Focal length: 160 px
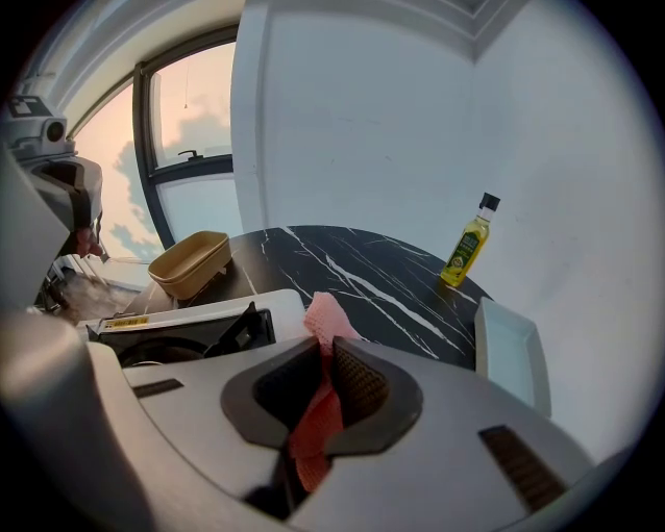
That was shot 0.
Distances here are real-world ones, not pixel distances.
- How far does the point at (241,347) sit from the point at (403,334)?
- The estimated distance from the point at (241,347) to the point at (403,334) is 21.5 cm.
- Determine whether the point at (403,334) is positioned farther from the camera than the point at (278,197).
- No
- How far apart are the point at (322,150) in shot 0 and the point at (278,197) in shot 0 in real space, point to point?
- A straight line from the point at (322,150) in shot 0 to the point at (278,197) in shot 0 would be 28.1 cm long.
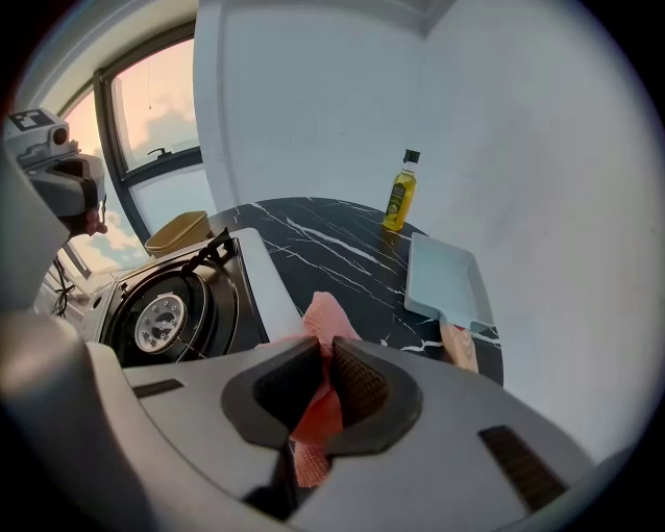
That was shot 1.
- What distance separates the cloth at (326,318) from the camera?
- From where the picture was taken, the cloth at (326,318) is about 11.1 cm away.
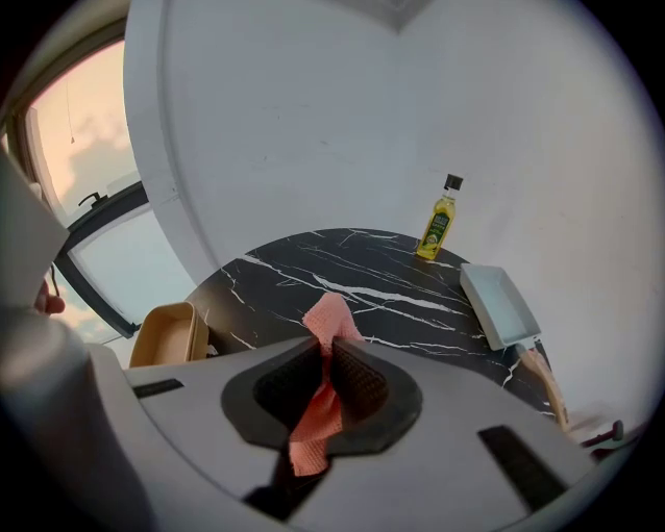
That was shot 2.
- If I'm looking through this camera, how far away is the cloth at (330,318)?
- The cloth at (330,318) sits 10.9 cm from the camera.
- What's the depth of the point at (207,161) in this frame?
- The depth of the point at (207,161) is 37.2 cm.
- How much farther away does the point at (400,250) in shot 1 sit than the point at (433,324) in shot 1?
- Relative to the point at (433,324) in shot 1, the point at (400,250) in shot 1 is further back by 13.6 cm.
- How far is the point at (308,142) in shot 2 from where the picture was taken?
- In camera coordinates, the point at (308,142) in shot 2 has a depth of 50.2 cm.
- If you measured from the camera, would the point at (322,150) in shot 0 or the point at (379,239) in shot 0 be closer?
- Between the point at (322,150) in shot 0 and the point at (379,239) in shot 0, the lens is nearest to the point at (379,239) in shot 0.
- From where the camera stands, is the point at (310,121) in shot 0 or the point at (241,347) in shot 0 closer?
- In the comparison between the point at (310,121) in shot 0 and the point at (241,347) in shot 0, the closer to the camera is the point at (241,347) in shot 0.
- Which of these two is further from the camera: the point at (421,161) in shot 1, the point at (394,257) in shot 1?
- Comparing the point at (394,257) in shot 1 and the point at (421,161) in shot 1, the more distant object is the point at (421,161) in shot 1.
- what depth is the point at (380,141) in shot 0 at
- The range from the camera to the point at (380,141) in shot 0 is 53.7 cm.
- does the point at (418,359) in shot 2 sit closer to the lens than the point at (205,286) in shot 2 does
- Yes
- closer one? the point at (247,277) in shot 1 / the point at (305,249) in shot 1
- Comparing the point at (247,277) in shot 1 and the point at (305,249) in shot 1, the smaller distance from the camera belongs to the point at (247,277) in shot 1.
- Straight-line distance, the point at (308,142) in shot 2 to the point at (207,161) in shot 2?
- The direct distance between the point at (308,142) in shot 2 and the point at (207,161) in shot 2 works out to 36.6 cm.
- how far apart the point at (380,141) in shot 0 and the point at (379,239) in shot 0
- Measured in 3D, the distance from the point at (380,141) in shot 0 to the point at (379,239) in shot 0 is 45.6 cm.
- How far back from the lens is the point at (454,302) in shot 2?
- Relative to the camera, the point at (454,302) in shot 2 sits at a depth of 27.8 cm.
